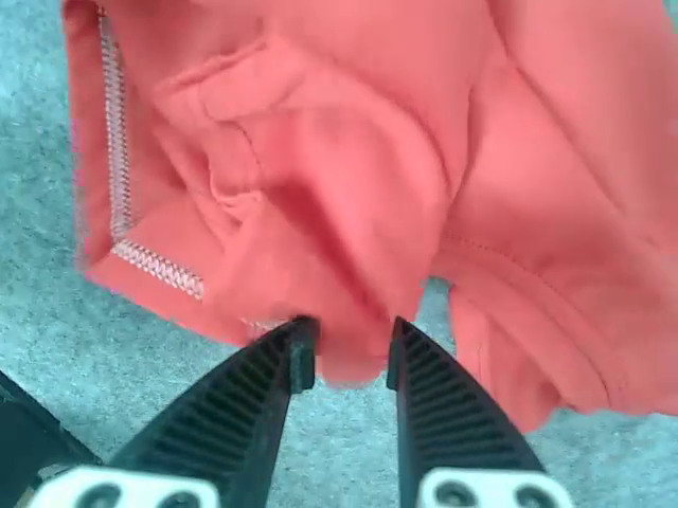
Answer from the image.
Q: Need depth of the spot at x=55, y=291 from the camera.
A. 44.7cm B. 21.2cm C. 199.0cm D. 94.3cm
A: B. 21.2cm
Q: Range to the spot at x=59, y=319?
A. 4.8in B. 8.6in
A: B. 8.6in
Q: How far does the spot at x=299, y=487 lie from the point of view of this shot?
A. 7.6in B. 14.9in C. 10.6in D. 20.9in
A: C. 10.6in
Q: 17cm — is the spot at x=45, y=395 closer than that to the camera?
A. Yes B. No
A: B. No
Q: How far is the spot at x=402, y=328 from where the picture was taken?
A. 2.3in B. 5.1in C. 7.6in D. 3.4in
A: B. 5.1in
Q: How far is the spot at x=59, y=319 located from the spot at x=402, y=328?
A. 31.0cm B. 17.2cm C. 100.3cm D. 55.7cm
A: B. 17.2cm
